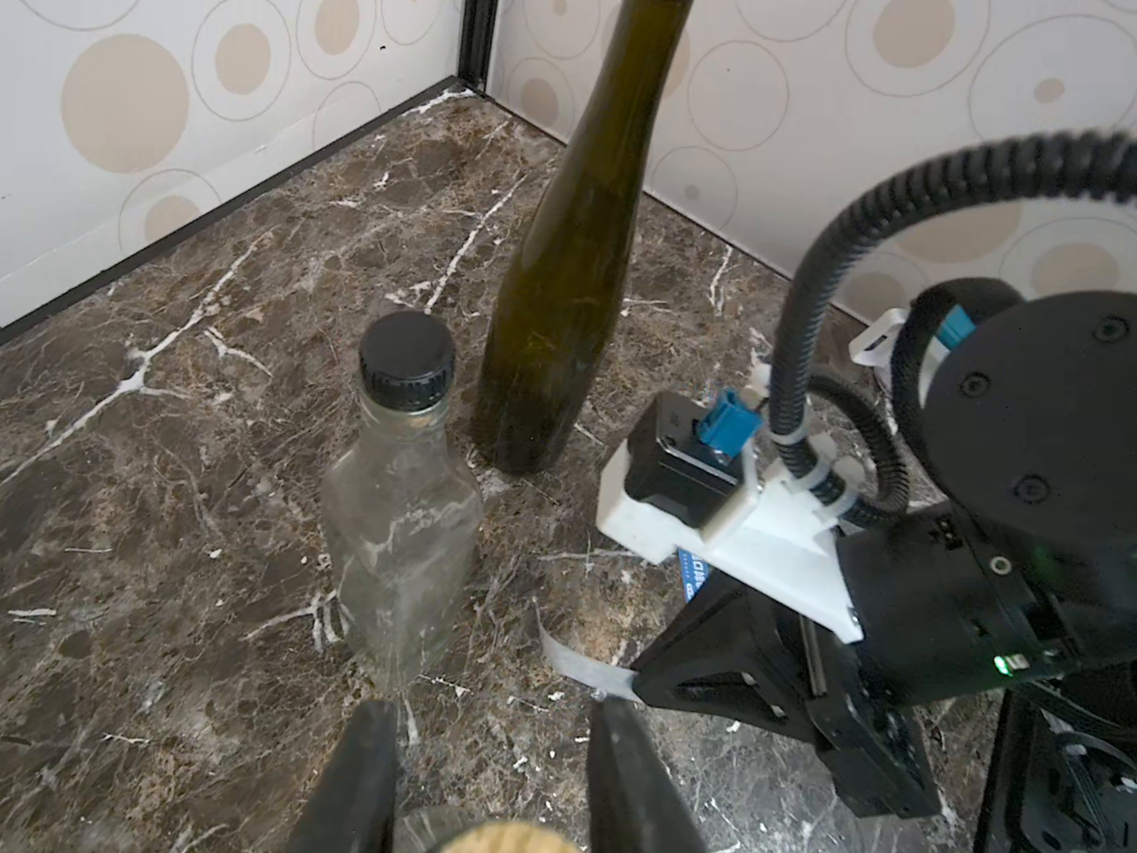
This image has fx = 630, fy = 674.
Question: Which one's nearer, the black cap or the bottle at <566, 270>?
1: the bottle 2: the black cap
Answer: 2

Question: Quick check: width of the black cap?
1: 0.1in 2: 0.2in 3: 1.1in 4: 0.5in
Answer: 3

